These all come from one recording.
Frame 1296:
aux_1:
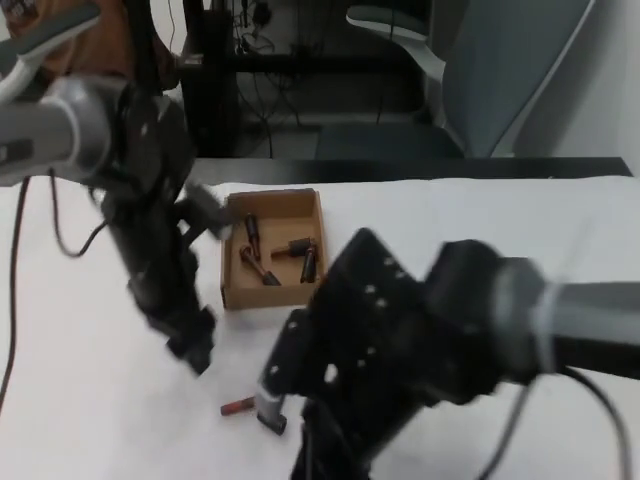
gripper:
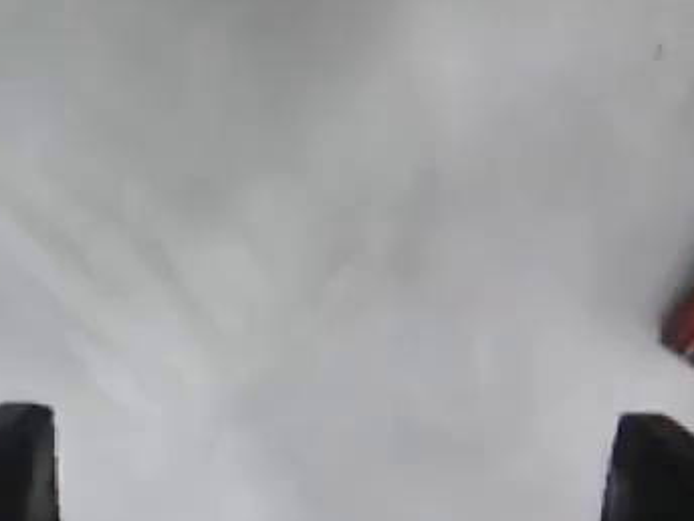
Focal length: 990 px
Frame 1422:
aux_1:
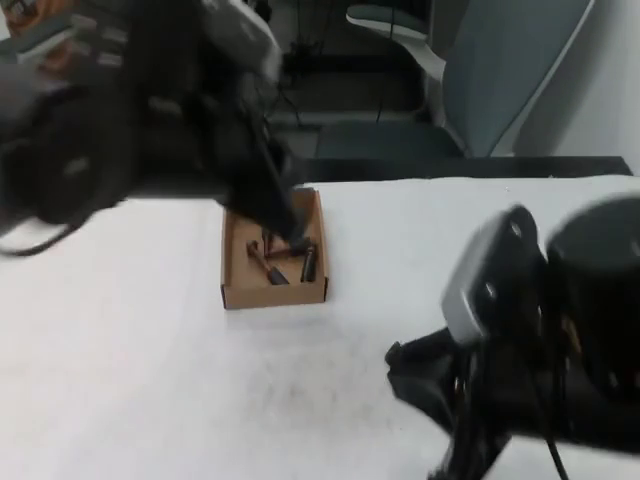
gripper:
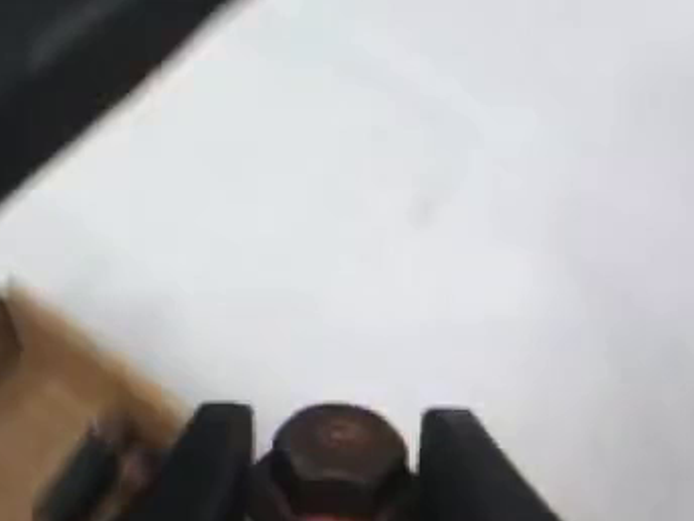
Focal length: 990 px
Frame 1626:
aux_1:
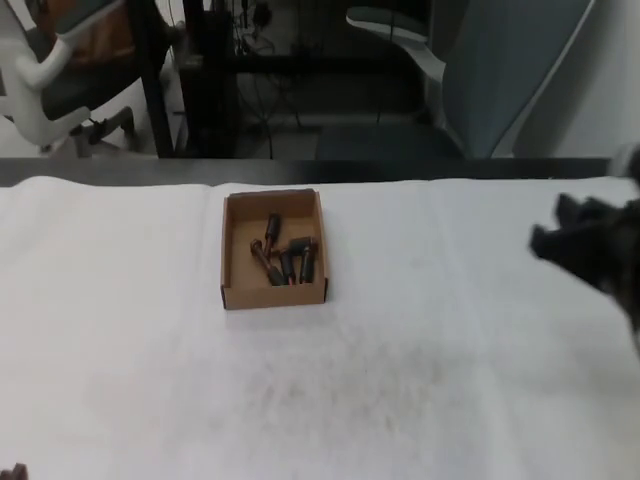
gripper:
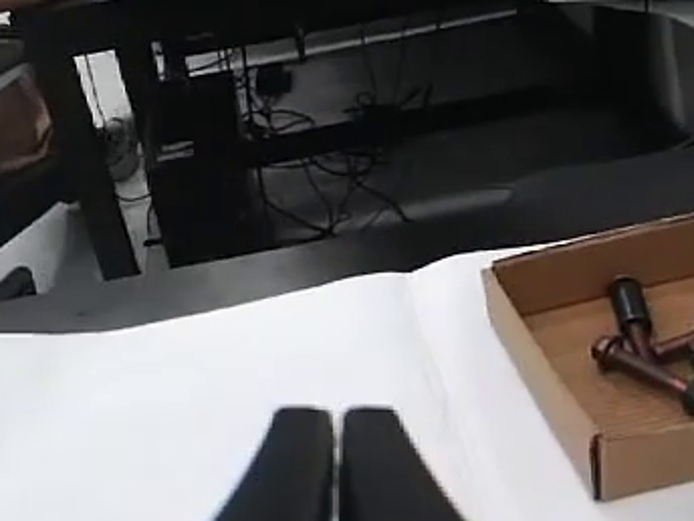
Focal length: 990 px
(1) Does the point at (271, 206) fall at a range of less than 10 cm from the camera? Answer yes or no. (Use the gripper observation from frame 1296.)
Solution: no
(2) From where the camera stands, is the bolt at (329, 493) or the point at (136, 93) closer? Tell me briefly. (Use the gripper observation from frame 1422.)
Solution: Going with the bolt at (329, 493).
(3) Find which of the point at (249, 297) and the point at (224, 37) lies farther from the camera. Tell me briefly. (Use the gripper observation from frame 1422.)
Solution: The point at (224, 37) lies farther out.
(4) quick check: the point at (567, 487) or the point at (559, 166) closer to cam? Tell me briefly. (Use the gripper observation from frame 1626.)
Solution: That would be the point at (567, 487).
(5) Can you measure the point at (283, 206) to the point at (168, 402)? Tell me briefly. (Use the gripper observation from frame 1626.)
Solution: I'd say 167.7 cm.
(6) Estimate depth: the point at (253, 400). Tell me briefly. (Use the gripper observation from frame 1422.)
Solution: I'd estimate 41.8 cm.
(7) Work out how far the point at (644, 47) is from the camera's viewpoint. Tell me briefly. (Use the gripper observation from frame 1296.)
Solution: Roughly 16.6 cm from the viewpoint.
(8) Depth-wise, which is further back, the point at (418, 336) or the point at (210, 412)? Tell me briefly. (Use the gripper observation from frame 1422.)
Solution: The point at (418, 336) is further away.
